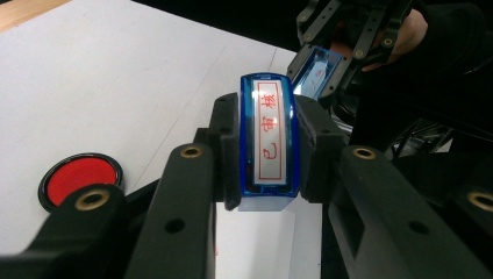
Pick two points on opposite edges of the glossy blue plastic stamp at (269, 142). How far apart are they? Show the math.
Actual size ≈ 5.8 cm
Edges: (269, 73), (269, 209)
Apparent size = 209 − 73 = 136 px
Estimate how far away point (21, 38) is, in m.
0.37
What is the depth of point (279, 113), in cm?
9.9
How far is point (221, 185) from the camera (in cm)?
9.0
